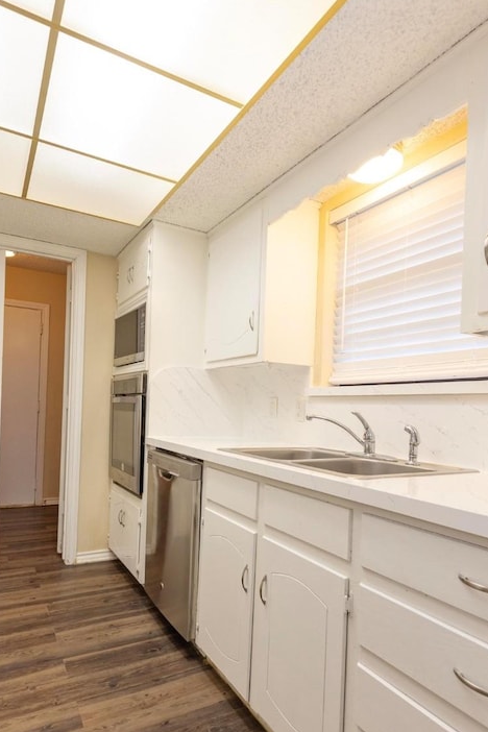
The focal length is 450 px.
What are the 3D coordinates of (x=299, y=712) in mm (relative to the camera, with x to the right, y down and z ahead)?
(160, 997, 1199)

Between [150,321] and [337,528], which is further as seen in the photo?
[150,321]

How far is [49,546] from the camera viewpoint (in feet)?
11.1

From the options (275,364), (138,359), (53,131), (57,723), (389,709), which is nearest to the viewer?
(389,709)

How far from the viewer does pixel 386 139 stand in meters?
1.67

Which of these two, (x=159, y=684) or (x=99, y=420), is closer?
(x=159, y=684)

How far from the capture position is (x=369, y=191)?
2.17m

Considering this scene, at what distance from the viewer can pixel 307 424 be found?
2.28m

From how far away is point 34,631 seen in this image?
209cm

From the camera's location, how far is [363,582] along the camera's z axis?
3.49 ft

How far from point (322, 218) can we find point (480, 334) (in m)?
1.38

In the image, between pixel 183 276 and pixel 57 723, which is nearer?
pixel 57 723

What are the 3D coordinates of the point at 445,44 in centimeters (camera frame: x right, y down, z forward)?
(59, -93, 142)

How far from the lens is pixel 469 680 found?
79 cm

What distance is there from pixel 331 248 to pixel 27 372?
12.4 ft

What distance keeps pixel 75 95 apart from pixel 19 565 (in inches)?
110

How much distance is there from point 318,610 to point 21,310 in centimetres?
466

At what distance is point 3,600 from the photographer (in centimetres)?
243

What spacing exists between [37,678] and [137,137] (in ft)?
7.40

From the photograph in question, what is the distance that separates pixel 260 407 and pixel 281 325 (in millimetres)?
604

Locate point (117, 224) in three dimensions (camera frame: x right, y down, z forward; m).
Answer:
(-0.78, -0.85, 2.86)

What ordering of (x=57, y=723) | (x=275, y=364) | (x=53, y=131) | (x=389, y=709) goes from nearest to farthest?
(x=389, y=709) < (x=57, y=723) < (x=53, y=131) < (x=275, y=364)

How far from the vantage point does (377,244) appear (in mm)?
2134
